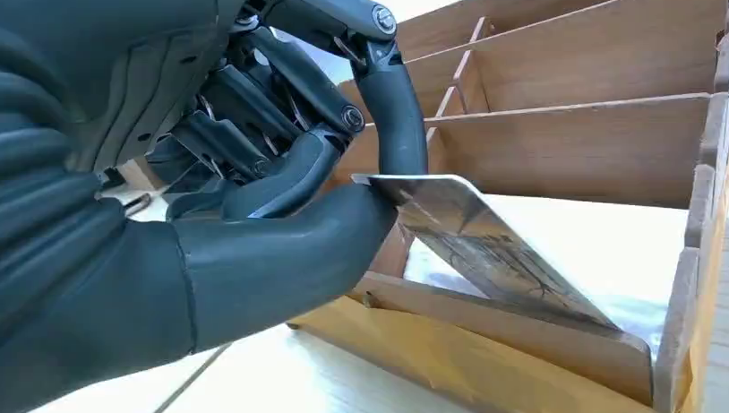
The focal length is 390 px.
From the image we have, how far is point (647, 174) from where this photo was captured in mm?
143

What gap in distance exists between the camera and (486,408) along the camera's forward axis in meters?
0.16

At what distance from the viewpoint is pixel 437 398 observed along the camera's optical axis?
6.92 inches

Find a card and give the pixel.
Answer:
(479, 240)

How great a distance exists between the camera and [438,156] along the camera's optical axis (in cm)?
18.2

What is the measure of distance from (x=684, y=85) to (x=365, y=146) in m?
0.15

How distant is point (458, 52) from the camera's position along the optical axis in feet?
0.67

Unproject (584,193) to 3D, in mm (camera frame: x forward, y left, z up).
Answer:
(162, -93, 5)

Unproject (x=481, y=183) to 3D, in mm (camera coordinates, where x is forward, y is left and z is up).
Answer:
(189, -57, 11)

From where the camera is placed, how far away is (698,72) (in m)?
0.16

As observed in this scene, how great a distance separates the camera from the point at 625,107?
0.13 m

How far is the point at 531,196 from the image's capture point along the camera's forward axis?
0.17 meters
